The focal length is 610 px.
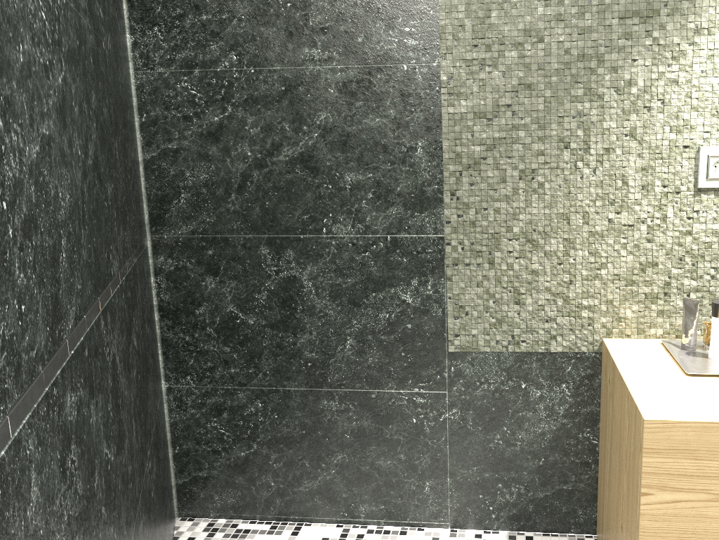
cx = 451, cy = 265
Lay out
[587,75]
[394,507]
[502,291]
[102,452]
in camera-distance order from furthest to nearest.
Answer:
1. [394,507]
2. [502,291]
3. [587,75]
4. [102,452]

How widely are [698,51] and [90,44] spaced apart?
1637 millimetres

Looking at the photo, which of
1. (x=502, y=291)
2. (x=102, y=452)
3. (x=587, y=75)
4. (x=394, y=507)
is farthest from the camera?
(x=394, y=507)

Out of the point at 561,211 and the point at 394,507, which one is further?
the point at 394,507

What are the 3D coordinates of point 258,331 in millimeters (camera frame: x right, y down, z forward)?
(-683, 233, 2166)

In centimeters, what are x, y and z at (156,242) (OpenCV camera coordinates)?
(-103, -8, 214)

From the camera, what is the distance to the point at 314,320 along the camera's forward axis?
214 centimetres

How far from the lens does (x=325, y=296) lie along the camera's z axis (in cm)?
212

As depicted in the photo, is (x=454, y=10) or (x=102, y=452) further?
(x=454, y=10)

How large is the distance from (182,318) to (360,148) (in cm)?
89

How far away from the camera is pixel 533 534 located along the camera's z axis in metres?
2.20

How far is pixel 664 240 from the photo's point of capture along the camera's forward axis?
198 cm

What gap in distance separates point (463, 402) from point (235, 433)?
0.85 metres

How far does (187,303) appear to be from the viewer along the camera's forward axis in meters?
2.17

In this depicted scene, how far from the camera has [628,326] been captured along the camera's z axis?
6.69 ft

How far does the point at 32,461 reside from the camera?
0.71 metres

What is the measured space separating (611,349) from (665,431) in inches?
20.5

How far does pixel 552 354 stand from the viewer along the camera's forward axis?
208cm

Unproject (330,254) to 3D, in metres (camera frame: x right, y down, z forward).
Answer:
(-0.41, -0.04, 2.09)

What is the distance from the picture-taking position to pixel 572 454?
214cm

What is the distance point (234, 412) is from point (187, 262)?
1.86 ft

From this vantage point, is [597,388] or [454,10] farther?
[597,388]

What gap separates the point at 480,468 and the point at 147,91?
5.65 feet
